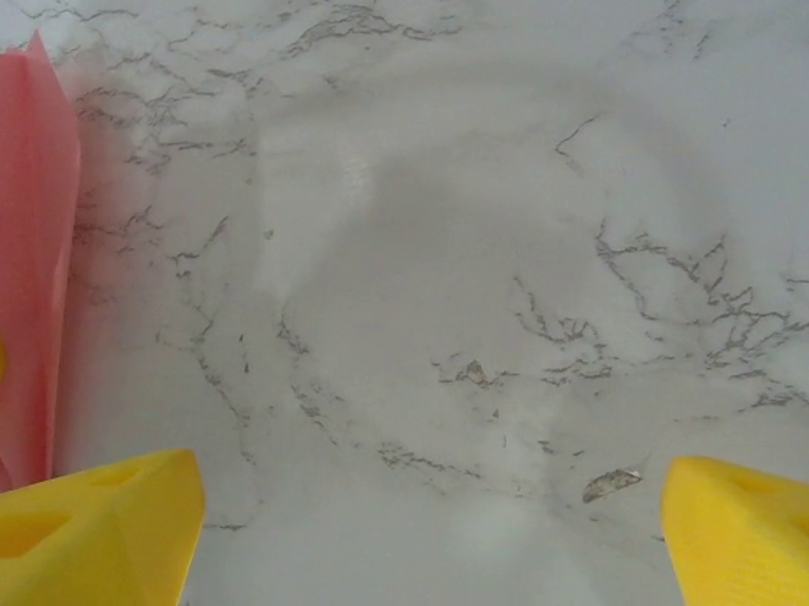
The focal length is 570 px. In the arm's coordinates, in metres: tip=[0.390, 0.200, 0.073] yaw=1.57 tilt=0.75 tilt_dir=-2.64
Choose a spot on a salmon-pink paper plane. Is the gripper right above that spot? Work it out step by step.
Salmon-pink paper plane: pixel (23, 145)
Going straight down, the gripper lands at: (528, 449)
Error right in the picture ≈ -0.201 m
Error up in the picture ≈ 0.112 m
Picture right, in the arm's axes = (cos(yaw), sin(yaw)) = (cos(1.57), sin(1.57)) = (0.001, 1.000)
Picture up, in the arm's axes = (-sin(yaw), cos(yaw)) = (-1.000, 0.001)
Move = error right × picture right + error up × picture up = -0.201 × (0.001, 1.000) + 0.112 × (-1.000, 0.001) = (-0.112, -0.201) m
Goal = tip + move = (0.390, 0.200) + (-0.112, -0.201) = (0.278, -0.001) m
Distance to move = √((-0.112)² + (-0.201)²) = 0.230 m
Lined up (within 0.02 m)? 0.230 ≥ 0.02, so no
